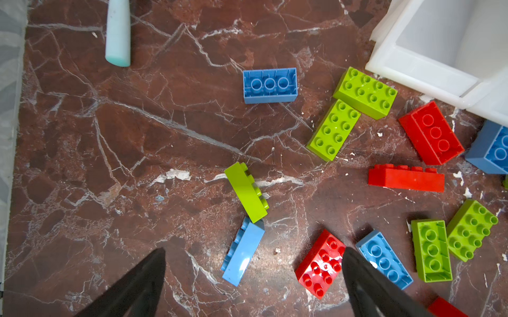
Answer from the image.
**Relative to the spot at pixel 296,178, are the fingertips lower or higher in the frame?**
lower

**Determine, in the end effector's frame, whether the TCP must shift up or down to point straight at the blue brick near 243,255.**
down

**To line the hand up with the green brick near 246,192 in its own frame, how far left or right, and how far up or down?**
left by 0.5 cm, down by 3.3 cm

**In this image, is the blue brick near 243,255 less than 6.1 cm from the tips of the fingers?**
nope

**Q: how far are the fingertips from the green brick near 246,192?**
10.5 cm

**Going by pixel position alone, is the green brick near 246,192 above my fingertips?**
yep

